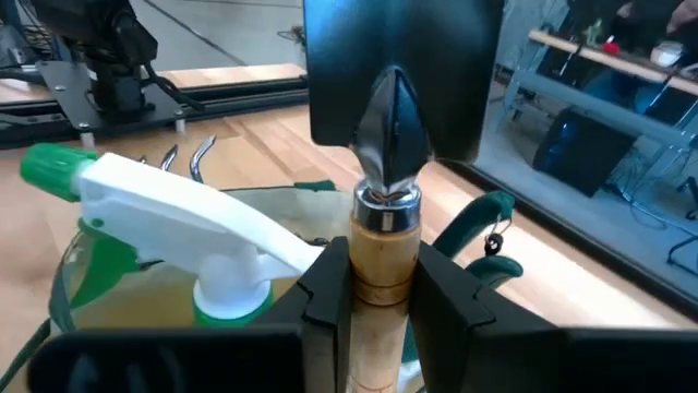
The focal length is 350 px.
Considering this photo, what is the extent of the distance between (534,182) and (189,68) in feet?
9.198

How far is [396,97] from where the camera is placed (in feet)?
0.231

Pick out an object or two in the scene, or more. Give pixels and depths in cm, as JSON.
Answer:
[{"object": "wooden-handled trowel", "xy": [384, 236], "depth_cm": 8.1}, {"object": "white-topped green spray bottle", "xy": [164, 213], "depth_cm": 10.5}]

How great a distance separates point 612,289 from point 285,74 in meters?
0.628

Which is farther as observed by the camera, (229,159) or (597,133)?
(597,133)

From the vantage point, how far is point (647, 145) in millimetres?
2701

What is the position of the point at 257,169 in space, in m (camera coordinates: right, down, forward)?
(-0.111, -0.030, 0.438)

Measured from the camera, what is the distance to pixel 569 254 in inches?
17.23

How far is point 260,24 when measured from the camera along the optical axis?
13.794 ft

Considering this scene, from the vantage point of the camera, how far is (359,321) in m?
0.095

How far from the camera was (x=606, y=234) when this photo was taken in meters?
2.278

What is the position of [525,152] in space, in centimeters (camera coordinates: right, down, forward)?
(152.5, -36.0, 302.5)

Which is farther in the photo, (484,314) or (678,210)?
(678,210)

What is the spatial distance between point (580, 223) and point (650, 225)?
0.638 metres

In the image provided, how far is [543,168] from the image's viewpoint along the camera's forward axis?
279.4 cm

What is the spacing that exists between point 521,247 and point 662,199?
3.421m

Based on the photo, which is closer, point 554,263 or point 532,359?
point 532,359

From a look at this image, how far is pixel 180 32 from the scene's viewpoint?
337.2cm
